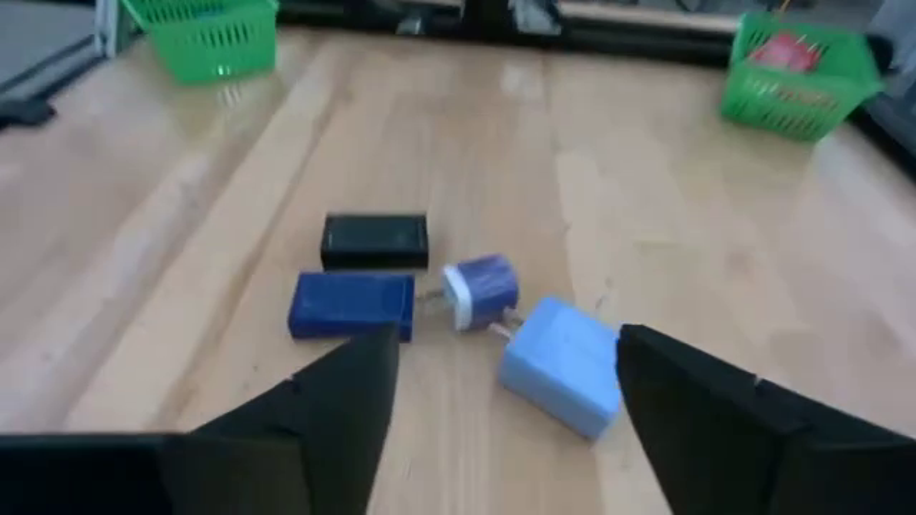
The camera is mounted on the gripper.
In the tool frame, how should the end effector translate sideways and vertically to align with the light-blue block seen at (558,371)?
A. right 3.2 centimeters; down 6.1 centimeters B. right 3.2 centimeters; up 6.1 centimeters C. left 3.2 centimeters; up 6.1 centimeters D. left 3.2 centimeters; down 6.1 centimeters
A. right 3.2 centimeters; down 6.1 centimeters
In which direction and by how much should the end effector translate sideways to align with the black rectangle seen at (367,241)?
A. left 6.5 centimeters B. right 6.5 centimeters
A. left 6.5 centimeters
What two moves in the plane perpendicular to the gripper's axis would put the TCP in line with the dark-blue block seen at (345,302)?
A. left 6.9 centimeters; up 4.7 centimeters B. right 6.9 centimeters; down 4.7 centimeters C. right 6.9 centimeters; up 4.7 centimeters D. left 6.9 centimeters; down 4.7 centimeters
D. left 6.9 centimeters; down 4.7 centimeters
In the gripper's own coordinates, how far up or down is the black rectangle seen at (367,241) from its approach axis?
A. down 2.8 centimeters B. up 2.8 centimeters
A. down 2.8 centimeters
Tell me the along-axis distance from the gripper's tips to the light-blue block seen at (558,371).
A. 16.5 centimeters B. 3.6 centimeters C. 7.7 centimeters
C. 7.7 centimeters
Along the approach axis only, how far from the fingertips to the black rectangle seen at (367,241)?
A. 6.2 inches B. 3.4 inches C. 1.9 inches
A. 6.2 inches
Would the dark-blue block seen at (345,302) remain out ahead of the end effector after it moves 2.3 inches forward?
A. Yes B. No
A. Yes
